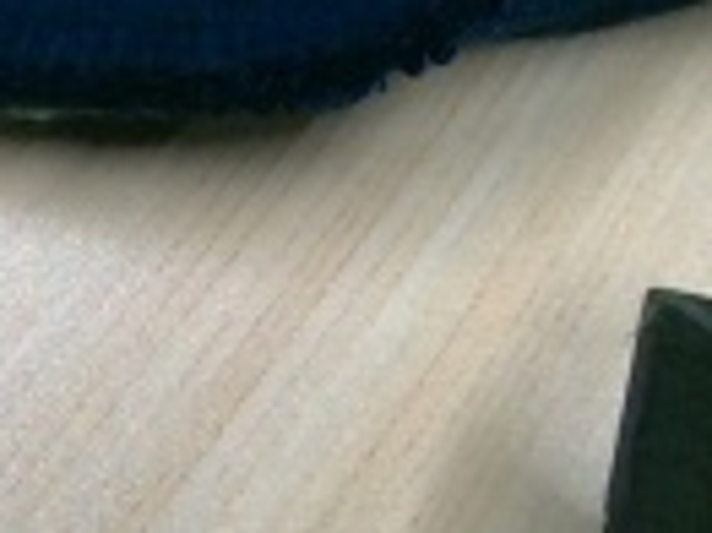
Roughly how far is the spot at 307,176 from the spot at 508,388 in the actual scene? No need to be exact. Don't use digits.
three centimetres

How far apart, point to point, are the spot at 497,345 and the spot at 290,35? No need to be exact. Don't use digits.
four centimetres

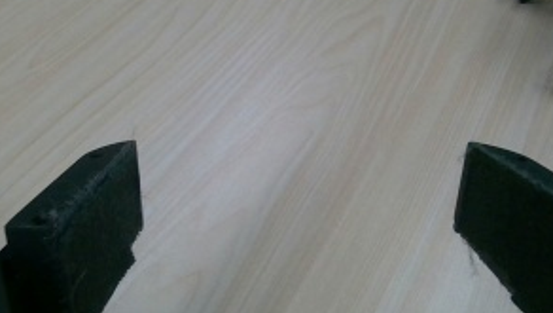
Roughly how far is the spot at 377,92 from the spot at 89,226 in the actual scene? No need to be exact. Don't use digits.
twenty-five centimetres

How far apart, point to point, are the spot at 230,143 and the spot at 438,105? No need to be exact. Don't use digits.
fifteen centimetres

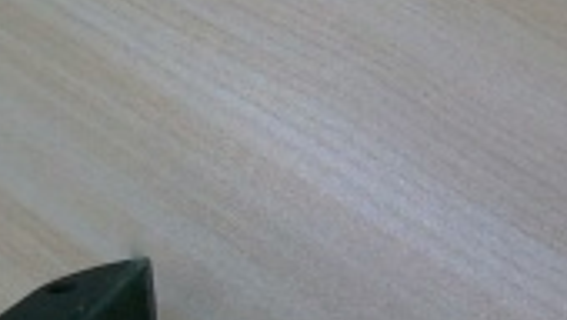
Roughly how far is the spot at 371,1 from the spot at 11,261 in the actual scene? No need to be exact. Don't use digits.
seven centimetres

How far apart, point to point, are the spot at 148,35 and the spot at 305,301? No need to be exact. Don't use digits.
six centimetres

